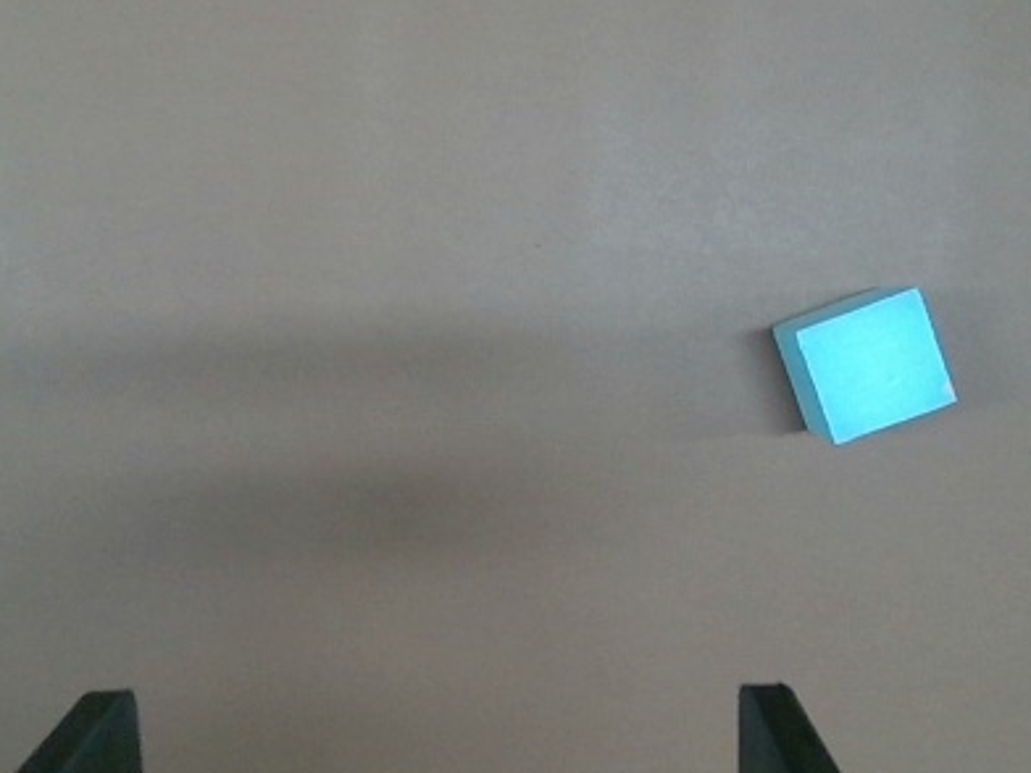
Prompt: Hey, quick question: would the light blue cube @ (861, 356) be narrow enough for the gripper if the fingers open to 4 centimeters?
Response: No

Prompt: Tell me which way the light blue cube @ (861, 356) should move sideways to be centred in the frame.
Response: Left

